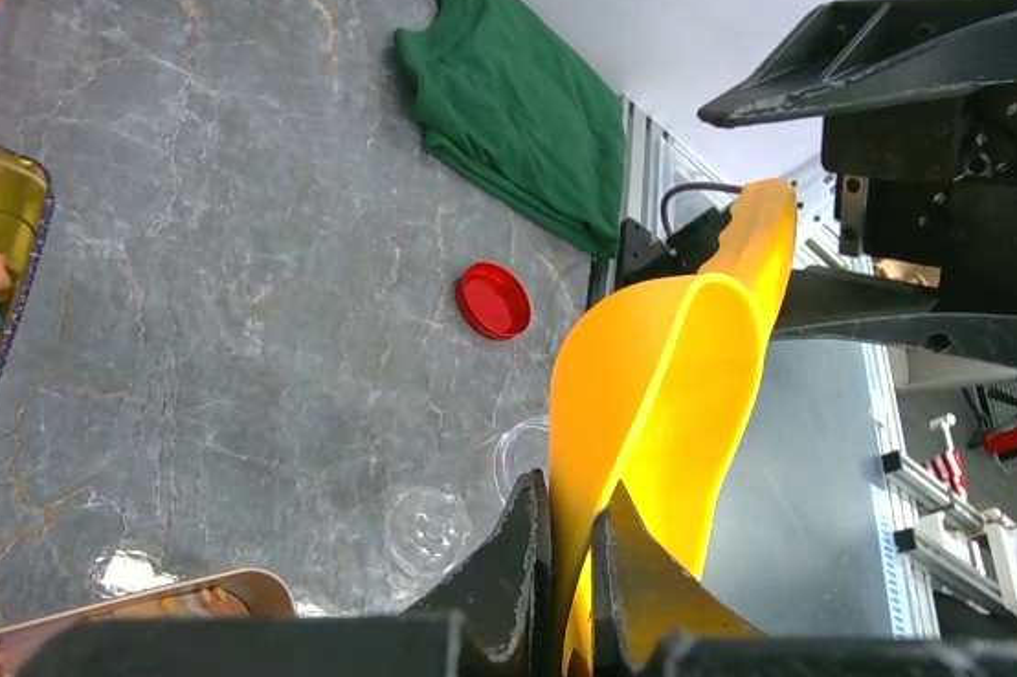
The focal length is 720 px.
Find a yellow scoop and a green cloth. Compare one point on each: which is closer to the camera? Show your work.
Yellow scoop: pixel (702, 360), depth: about 18.3 cm
Green cloth: pixel (513, 109), depth: about 66.0 cm
Comparison: 18.3 < 66.0
Answer: yellow scoop
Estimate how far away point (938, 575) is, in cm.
93.9
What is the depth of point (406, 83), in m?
0.604
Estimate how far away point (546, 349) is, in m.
0.597
